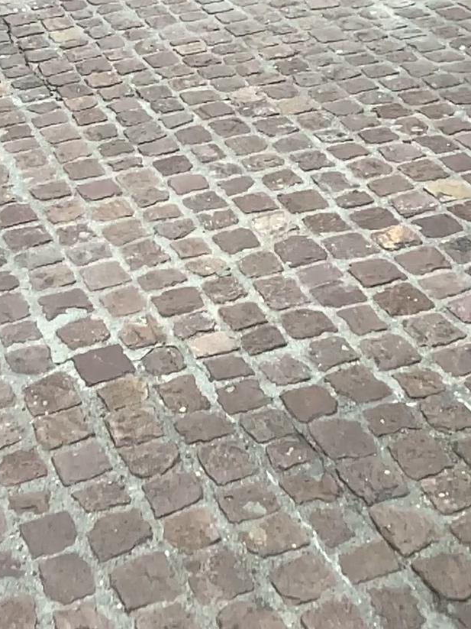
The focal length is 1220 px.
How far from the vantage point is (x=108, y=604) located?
1.85m

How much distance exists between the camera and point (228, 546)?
1944mm

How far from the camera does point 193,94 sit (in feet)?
10.9

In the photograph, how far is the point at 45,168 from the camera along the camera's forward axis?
9.81 ft

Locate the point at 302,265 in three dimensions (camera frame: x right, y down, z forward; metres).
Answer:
(0.14, -0.10, 2.59)

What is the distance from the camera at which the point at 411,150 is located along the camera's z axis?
3.01 metres

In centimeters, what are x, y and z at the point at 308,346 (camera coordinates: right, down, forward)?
(14, 6, 237)

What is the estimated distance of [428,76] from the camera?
11.1 feet

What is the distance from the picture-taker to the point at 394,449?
212cm

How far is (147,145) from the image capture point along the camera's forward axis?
3.06 metres

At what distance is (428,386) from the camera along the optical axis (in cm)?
226

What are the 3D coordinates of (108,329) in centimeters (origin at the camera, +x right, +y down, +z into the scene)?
(-26, 3, 244)
